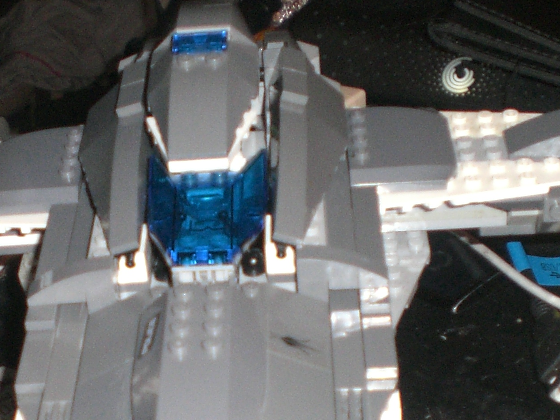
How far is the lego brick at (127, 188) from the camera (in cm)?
43.8
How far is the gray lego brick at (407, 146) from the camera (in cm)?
46.0
